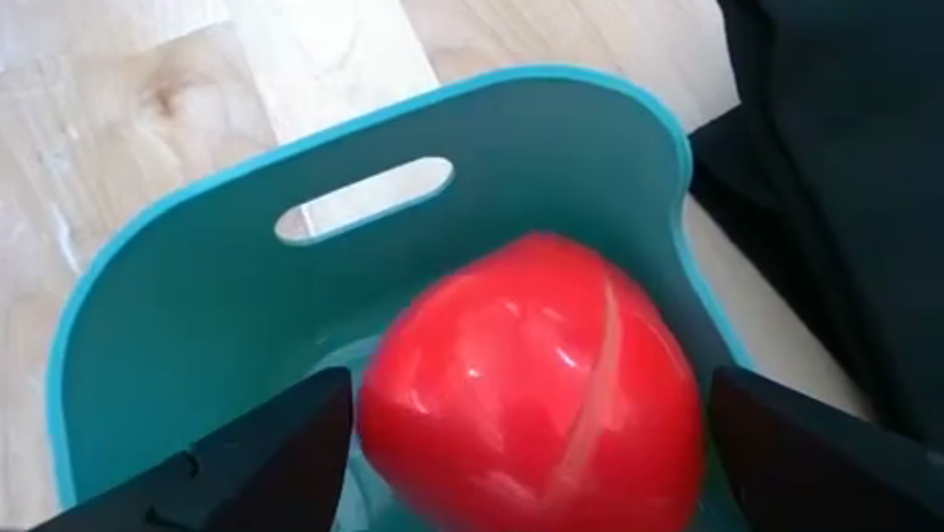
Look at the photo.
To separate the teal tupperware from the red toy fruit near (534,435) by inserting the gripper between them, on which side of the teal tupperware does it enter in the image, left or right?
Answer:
right
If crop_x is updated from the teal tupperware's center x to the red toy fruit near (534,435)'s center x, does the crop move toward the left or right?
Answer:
right
